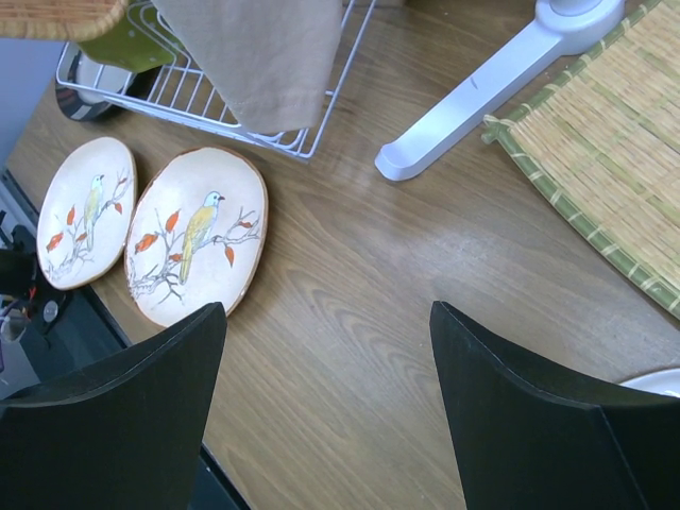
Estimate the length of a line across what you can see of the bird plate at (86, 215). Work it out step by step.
Actual size ≈ 20.1 cm
Edge pixels: (64, 289), (109, 137)
Size in pixels = √((109 - 64)² + (289 - 137)²) = 159 px
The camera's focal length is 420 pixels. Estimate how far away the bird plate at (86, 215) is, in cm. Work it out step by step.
Depth = focal length × actual size / size in pixels = 420 × 20.1 / 159 = 53.1 cm
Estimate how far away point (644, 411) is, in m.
0.043
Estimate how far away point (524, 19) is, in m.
0.337
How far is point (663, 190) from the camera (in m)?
0.268
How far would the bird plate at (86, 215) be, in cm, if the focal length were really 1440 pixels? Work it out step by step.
Depth = focal length × actual size / size in pixels = 1440 × 20.1 / 159 = 182.0 cm
